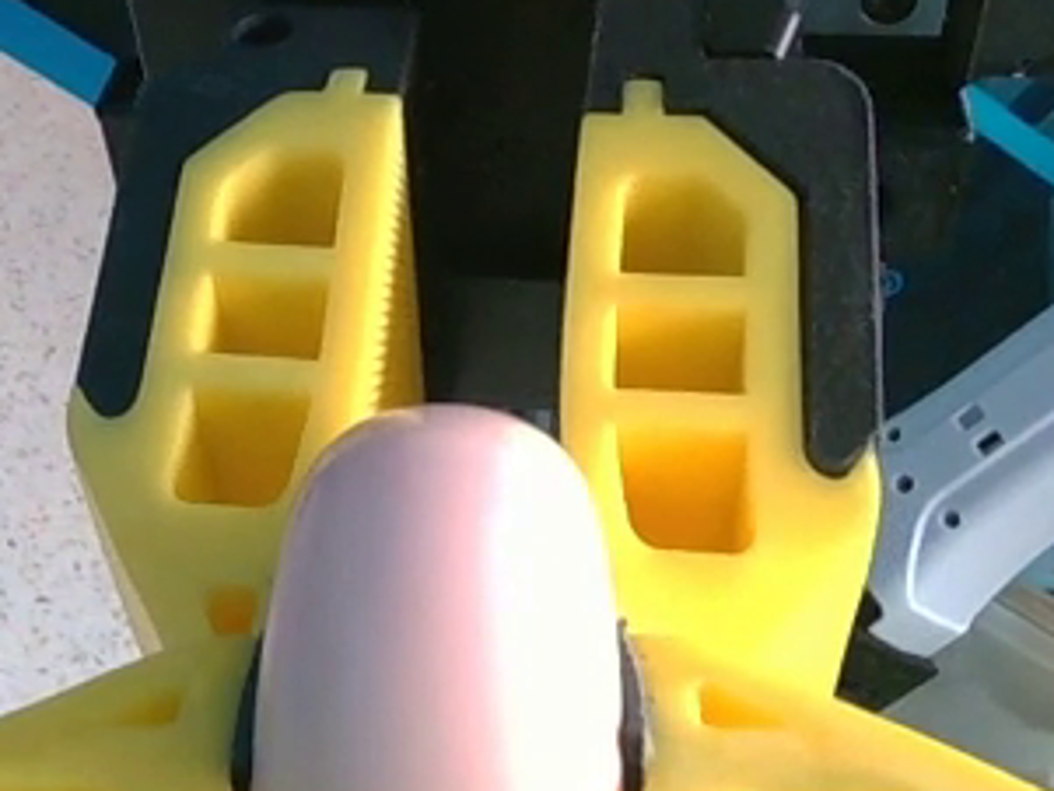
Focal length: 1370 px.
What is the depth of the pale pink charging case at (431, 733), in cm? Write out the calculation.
Real size ≈ 2.0 cm
Opposite edges: (253, 733), (639, 733)
Size in the image = 639 - 253 = 386 px
Distance = focal length · real size / size in the image = 1370 · 2.0 / 386 = 7.1 cm
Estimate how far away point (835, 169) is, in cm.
12.0
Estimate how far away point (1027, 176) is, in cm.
73.5
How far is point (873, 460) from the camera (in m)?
0.11
